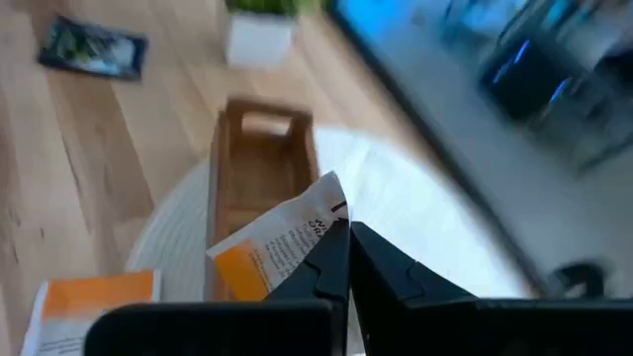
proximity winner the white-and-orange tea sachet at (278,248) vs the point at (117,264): white-and-orange tea sachet at (278,248)
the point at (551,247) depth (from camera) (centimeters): 193.7
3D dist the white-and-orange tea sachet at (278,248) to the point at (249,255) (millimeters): 11
